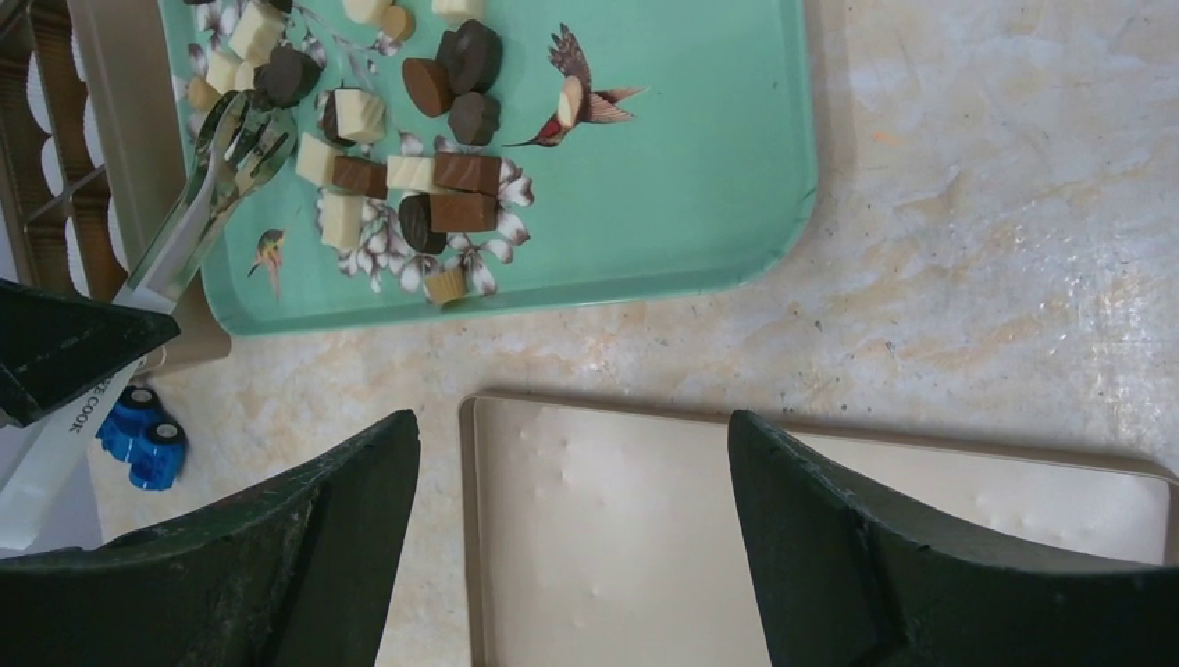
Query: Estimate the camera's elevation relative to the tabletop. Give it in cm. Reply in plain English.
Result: It's 27.4 centimeters up.
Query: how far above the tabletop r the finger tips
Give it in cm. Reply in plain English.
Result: The tips are 15.0 centimeters up.
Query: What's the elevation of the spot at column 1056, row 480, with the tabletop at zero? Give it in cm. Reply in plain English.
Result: It's 0.0 centimeters up.
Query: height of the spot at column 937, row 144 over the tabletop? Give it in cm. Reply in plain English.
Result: Its height is 0.0 centimeters.
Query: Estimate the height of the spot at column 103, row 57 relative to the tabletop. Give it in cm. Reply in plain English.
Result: Its height is 5.0 centimeters.
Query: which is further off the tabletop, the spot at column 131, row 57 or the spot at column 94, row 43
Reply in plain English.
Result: It's the spot at column 94, row 43.
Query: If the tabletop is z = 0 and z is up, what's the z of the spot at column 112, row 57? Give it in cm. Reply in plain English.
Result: It's 4.4 centimeters up.
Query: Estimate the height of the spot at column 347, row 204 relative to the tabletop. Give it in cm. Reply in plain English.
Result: Its height is 1.6 centimeters.
